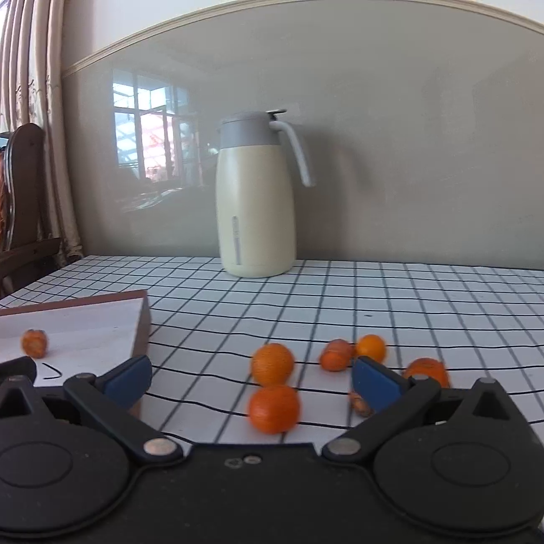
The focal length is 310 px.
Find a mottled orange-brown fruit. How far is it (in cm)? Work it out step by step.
Position in the image: (273, 409)
Endpoints: (247, 414), (300, 405)
Size in pixels = sqrt((300 - 247)^2 + (414 - 405)^2) = 54 px
Physical size ≈ 3.9 cm
Depth = focal length * physical size / size in pixels = 310 * 3.9 / 54 = 22.4 cm
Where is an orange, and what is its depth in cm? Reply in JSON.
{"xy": [370, 346], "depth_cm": 27.4}
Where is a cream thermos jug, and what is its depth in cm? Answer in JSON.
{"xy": [255, 195], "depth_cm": 47.8}
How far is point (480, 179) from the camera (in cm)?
46.3
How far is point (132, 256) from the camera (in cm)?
71.1
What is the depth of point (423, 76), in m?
0.428
